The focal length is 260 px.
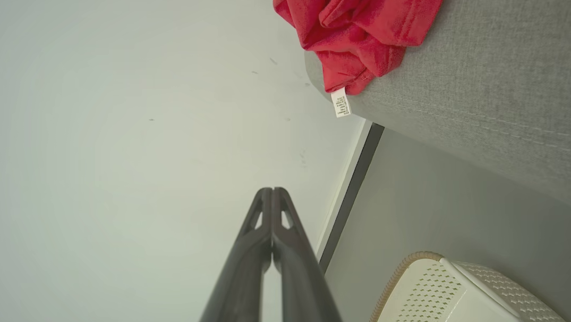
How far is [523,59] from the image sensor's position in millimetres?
130

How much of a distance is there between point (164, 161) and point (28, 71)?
307mm

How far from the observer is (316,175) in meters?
0.723

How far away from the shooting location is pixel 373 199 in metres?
0.729

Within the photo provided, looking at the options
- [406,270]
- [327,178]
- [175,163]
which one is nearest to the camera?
[406,270]

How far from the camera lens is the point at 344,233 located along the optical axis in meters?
0.823

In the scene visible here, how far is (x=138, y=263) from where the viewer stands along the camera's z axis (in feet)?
2.367

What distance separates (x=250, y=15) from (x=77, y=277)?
2.739 ft

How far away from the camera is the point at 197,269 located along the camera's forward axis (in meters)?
0.765

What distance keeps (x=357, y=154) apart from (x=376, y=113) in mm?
427

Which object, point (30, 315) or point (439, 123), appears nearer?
point (439, 123)

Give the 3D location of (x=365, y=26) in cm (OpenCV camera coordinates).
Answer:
(6.0, -10.0, 20.5)

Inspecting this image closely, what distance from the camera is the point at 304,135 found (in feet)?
2.211

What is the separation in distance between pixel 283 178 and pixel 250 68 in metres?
0.281

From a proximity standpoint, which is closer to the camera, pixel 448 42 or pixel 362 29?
pixel 448 42

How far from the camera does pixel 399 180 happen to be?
0.656 metres

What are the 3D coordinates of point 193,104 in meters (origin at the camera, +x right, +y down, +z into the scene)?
(-0.209, -0.126, 0.599)

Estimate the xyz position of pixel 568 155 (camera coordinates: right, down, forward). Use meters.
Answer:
(0.142, -0.003, 0.126)

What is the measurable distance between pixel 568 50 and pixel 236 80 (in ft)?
1.827

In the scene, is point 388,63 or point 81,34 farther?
point 81,34

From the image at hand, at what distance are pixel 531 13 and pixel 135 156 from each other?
0.683m

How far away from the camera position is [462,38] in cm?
16.2

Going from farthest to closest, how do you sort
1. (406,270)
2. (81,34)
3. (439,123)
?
(81,34) → (406,270) → (439,123)
